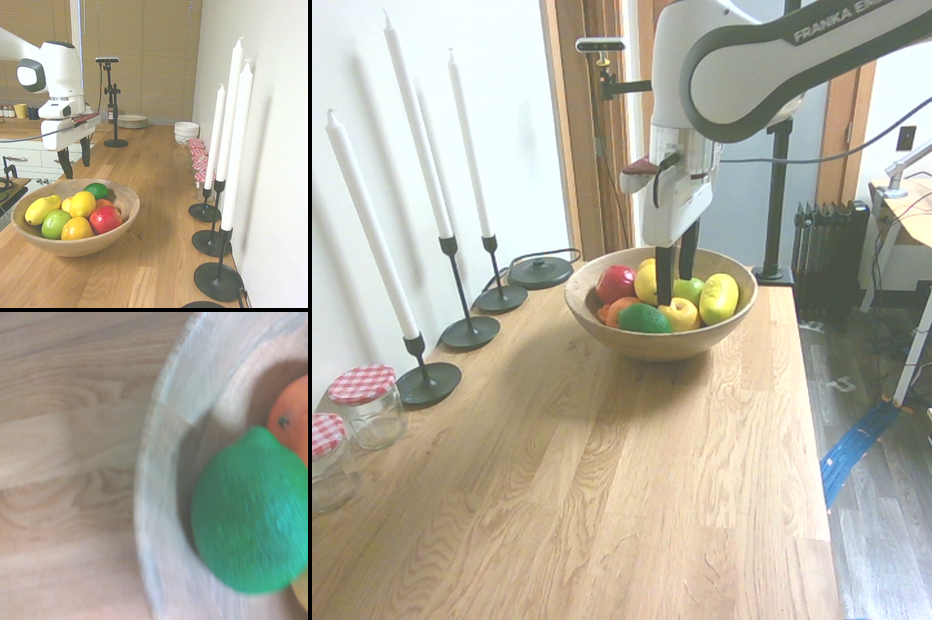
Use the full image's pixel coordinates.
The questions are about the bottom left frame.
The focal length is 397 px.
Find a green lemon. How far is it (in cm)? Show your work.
Position in the image: (255, 511)
Opposite edges: (209, 569), (303, 463)
Span in the image = √((303 - 209)² + (569 - 463)²) = 142 px
Physical span ≈ 7.4 cm
Distance from the camera = focal length · physical span / span in the image = 397 · 7.4 / 142 = 20.7 cm
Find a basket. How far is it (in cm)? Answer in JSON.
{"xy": [162, 501], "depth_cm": 20.3}
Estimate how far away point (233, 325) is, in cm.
21.7
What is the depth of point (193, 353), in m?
0.20
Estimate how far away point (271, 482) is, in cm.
19.5
